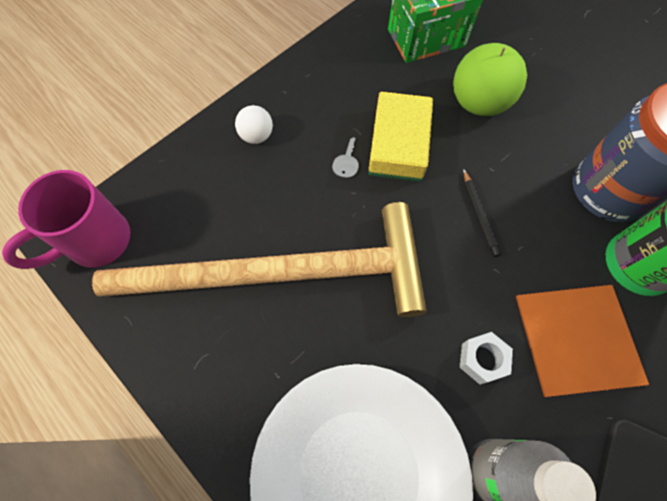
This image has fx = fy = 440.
- Compute the depth difference, the spot at pixel (28,279) minus the ball at (253,124). Report lengths in centimetres. A rough figure will do. Digits only.
= 79
- Find the distance between the key at (346,163) and the camera. Report lengths in centimetres. A rough figure will do. Digits only.
= 49
- please estimate depth for the plate at (360,461)
Report lengths in centimetres. A rough figure will do. Digits only.
= 38
- Is the pencil at (482,216) less than 91 cm away from where the picture was taken? (yes/no)
= Yes
- Depth to the spot at pixel (514,40), please. Report lengths in centimetres. A rough figure will do. Digits only.
= 56
- Which lies at the greater depth: the spot at pixel (66,187) or the spot at pixel (372,89)?
= spot at pixel (372,89)
